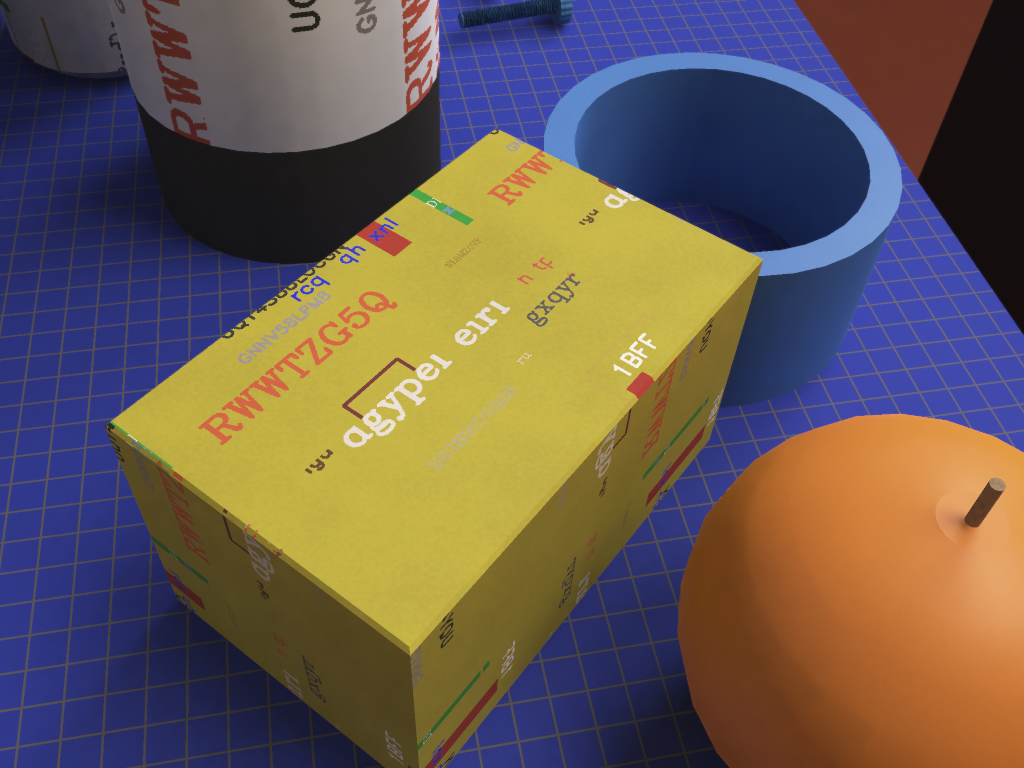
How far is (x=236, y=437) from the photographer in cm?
18.5

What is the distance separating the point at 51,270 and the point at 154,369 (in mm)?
52

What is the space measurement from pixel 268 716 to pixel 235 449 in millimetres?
68

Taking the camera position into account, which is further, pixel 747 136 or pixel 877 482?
pixel 747 136

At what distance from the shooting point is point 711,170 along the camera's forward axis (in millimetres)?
321

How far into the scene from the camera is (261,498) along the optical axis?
0.177 m

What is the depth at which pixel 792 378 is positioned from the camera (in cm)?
27.6

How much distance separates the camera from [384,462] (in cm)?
18.2

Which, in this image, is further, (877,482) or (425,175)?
(425,175)

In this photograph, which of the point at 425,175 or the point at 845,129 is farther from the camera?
the point at 425,175

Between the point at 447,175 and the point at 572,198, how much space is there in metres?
0.029

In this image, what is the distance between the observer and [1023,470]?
0.177 meters

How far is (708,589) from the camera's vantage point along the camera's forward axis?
0.184 m

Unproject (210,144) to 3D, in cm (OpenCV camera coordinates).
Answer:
(-8.0, -6.3, 27.6)

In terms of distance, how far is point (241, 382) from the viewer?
0.633ft

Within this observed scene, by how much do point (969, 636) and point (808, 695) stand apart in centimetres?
2.6

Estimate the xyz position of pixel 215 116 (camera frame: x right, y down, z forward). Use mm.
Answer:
(-76, -69, 269)

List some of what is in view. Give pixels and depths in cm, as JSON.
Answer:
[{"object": "bolt", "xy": [517, 12], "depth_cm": 38.5}]
